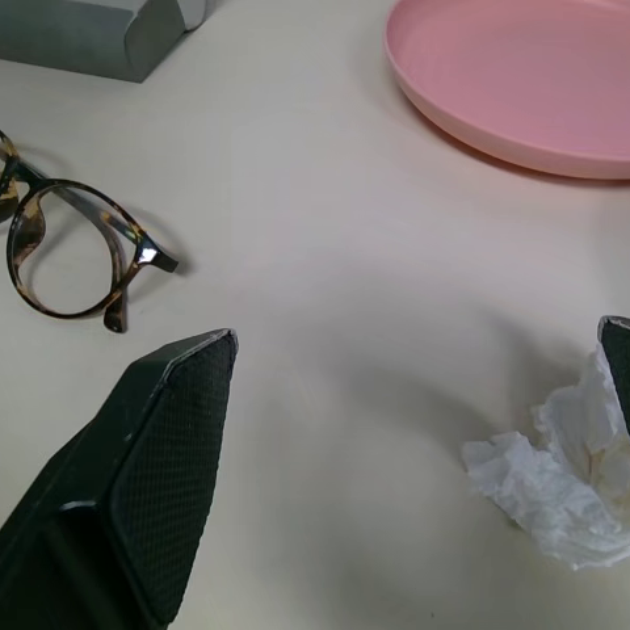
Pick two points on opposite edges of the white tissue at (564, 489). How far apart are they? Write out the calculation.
Physical size: about 4.5 cm
Endpoints: (534, 408), (592, 566)
Size in the image = sqrt((592 - 534)^2 + (566 - 408)^2) = 168 px
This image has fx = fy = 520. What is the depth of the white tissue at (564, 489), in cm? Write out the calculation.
Distance from the camera = focal length * physical size / size in the image = 520 * 4.5 / 168 = 13.9 cm
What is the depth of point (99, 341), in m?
0.173
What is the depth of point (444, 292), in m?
0.190
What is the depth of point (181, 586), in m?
0.071
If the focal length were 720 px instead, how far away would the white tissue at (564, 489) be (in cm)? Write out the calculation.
Distance from the camera = focal length * physical size / size in the image = 720 * 4.5 / 168 = 19.3 cm
